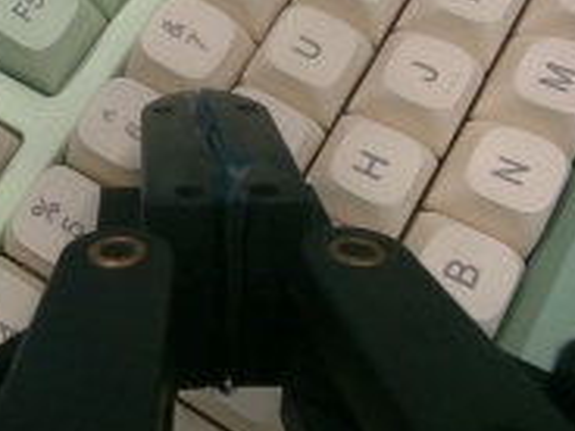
What's the camera depth reading for point <207, 23>? I need it in centimetres. Leave out the unit. -> 11.6
what is distance of point <492, 129> to the camera
I need it in centimetres. Leave out the unit. -> 11.6
depth of point <189, 366>
I need it in centimetres. Leave out the unit. -> 8.7
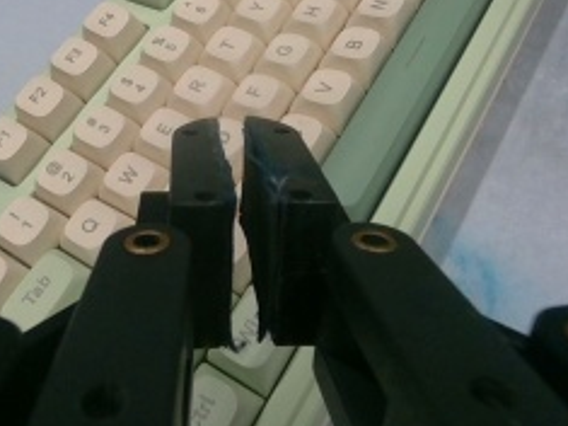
What's the camera depth reading for point <561, 332>? I need it in centimetres. Leave out the unit. -> 6.9
what is distance of point <76, 107> to the camera
I need it in centimetres. Leave out the unit. -> 16.9
depth of point <184, 349>
I need it in centimetres. Leave out the unit. -> 6.2
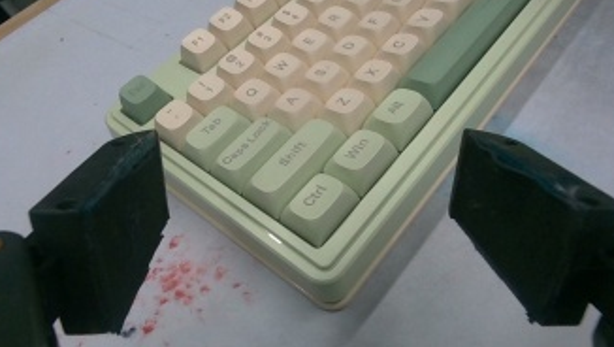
What's the camera depth reading for point <533, 119>? I need it in centimetres. Leave out the unit. -> 17.0
what is distance of point <110, 46> to the camera
I need it in centimetres. Leave out the unit. -> 29.6
depth of point <496, 33>
I need it in centimetres. Leave out the unit. -> 17.5
